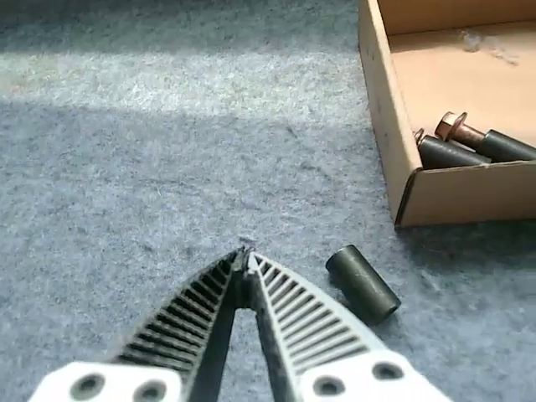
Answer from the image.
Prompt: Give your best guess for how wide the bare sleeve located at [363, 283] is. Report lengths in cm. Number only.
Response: 1.8

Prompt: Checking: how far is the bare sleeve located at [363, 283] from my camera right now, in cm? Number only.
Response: 16.8

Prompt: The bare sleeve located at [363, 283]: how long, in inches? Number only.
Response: 1.4

